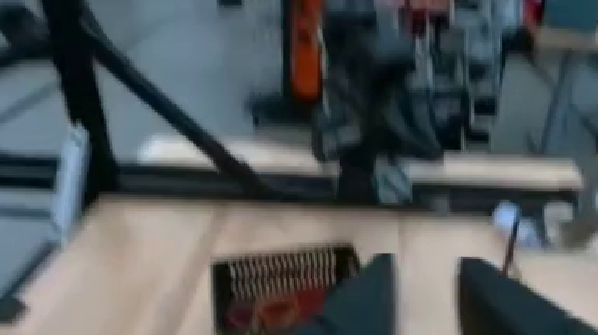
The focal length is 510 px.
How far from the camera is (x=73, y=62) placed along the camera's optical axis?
0.666 m

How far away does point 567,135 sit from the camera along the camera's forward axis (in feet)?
8.479

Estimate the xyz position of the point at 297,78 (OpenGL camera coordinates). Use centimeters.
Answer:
(0.2, 45.6, -262.3)

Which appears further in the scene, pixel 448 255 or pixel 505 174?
pixel 505 174

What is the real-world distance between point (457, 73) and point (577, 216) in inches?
64.43

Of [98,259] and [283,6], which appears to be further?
[283,6]

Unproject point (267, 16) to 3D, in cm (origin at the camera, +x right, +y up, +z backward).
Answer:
(-14.5, 76.4, -262.2)

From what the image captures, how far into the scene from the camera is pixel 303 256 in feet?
1.835

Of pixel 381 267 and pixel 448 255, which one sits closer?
pixel 381 267

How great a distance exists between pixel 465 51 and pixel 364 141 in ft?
5.664

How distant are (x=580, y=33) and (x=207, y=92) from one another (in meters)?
1.897

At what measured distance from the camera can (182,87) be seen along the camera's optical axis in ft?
9.631

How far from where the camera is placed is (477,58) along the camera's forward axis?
2050mm

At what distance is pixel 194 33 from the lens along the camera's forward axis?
12.455 feet

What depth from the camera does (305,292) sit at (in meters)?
0.566

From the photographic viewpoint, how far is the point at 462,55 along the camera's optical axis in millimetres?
2075

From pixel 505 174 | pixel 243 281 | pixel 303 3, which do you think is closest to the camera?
pixel 243 281

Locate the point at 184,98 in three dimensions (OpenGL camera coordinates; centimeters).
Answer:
(-59.5, 36.5, -280.6)

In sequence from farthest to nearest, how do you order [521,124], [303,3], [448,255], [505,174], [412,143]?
1. [521,124]
2. [303,3]
3. [505,174]
4. [448,255]
5. [412,143]

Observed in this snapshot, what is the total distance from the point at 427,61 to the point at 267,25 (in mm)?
902

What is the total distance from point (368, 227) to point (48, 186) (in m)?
0.458

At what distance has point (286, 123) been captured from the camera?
2.485 m

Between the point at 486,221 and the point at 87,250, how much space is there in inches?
20.55
